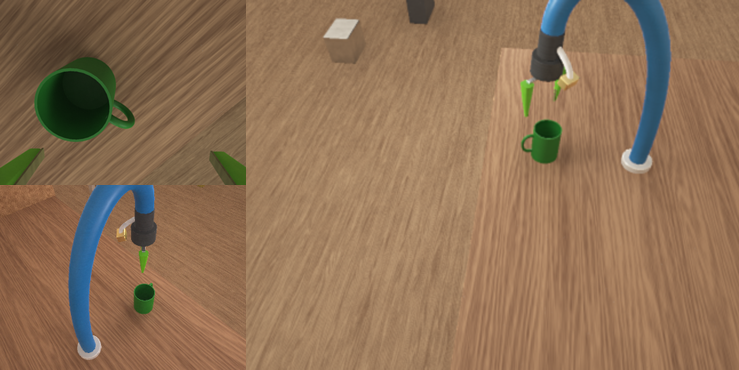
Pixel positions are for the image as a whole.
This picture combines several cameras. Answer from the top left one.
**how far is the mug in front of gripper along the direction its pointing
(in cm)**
22.0 cm

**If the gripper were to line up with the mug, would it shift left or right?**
Left

